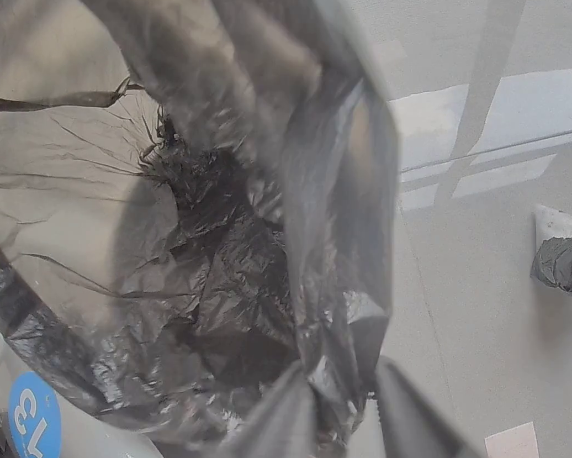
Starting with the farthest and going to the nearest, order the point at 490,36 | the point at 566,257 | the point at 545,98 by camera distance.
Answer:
the point at 490,36, the point at 545,98, the point at 566,257

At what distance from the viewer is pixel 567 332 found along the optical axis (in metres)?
0.245

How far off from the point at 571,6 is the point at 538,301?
76.5cm

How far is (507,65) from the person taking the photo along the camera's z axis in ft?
1.266

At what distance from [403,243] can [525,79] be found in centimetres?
40.2

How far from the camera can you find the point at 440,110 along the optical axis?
41.0 centimetres

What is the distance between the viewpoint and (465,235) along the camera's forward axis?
13.40 inches

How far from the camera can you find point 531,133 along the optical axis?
1.107 ft

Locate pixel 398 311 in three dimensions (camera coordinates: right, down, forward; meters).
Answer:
(0.144, 0.110, 0.351)

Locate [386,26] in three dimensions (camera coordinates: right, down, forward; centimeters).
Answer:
(20.6, -44.8, 51.5)

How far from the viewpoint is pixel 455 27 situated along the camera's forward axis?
0.453 metres

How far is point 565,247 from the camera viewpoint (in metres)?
0.219

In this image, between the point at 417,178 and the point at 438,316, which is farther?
the point at 417,178

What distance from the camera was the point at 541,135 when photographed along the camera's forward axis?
12.97 inches

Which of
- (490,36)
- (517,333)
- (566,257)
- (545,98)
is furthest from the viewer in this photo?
(490,36)

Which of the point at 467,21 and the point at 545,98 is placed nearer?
the point at 545,98

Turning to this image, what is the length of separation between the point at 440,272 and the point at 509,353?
0.140 meters

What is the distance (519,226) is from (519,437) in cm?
28.3

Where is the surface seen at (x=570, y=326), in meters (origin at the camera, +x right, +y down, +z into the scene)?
(0.358, 0.137, 0.245)

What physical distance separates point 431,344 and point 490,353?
0.255 feet

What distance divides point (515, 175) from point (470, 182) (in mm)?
74

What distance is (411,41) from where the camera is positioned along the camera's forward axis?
18.85 inches

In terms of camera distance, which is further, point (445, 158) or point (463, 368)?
point (445, 158)
